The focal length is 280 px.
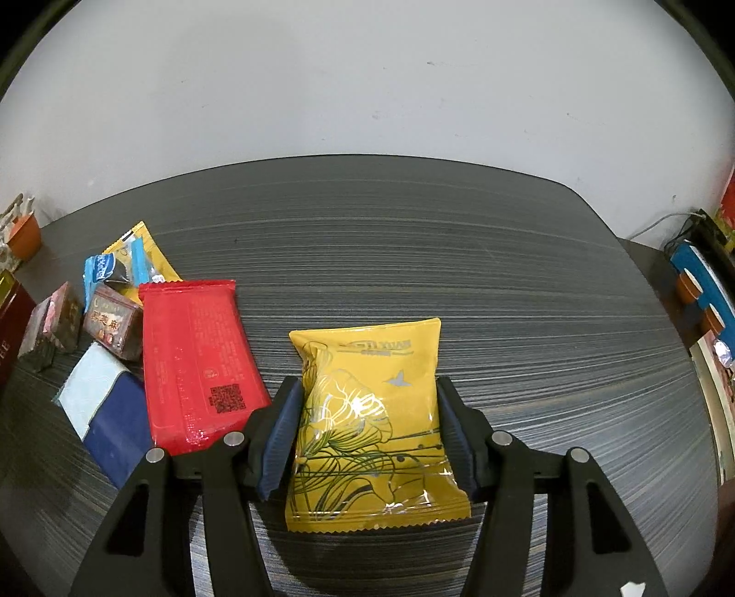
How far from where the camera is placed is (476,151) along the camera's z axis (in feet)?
0.99

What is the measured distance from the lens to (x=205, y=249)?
19.5cm

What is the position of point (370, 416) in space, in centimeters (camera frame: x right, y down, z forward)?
(0.2, 3.9, 9.9)

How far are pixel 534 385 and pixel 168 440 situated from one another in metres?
0.18

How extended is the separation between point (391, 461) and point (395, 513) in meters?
0.02

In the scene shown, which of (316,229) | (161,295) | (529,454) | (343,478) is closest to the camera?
(529,454)

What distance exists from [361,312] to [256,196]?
17.3cm

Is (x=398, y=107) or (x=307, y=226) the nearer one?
(x=307, y=226)

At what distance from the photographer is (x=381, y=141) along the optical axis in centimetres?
29.9

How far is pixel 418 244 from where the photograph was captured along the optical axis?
0.20m

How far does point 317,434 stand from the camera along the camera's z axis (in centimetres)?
9.5

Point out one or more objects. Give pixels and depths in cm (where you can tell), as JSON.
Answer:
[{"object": "red packet", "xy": [197, 358], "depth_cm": 11.3}, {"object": "dark table", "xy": [504, 284], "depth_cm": 17.8}, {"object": "white-and-blue box", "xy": [105, 409]}, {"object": "yellow snack packet", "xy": [371, 354], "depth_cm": 11.7}]

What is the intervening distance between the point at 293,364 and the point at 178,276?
0.12 meters

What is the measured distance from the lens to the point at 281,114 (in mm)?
265

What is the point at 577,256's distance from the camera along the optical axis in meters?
0.21

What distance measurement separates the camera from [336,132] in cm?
28.8

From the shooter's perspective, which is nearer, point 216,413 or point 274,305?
point 216,413

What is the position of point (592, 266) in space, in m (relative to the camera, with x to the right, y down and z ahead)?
(0.213, -0.042, 0.200)
